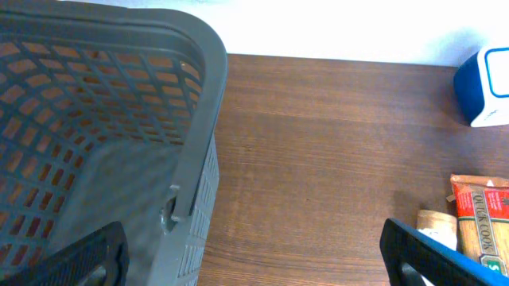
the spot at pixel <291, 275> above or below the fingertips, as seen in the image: Below.
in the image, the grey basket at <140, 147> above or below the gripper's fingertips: Above.
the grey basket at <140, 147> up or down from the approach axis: Down.
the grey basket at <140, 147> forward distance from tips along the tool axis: 0.35 m.
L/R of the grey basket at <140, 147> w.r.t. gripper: Left.
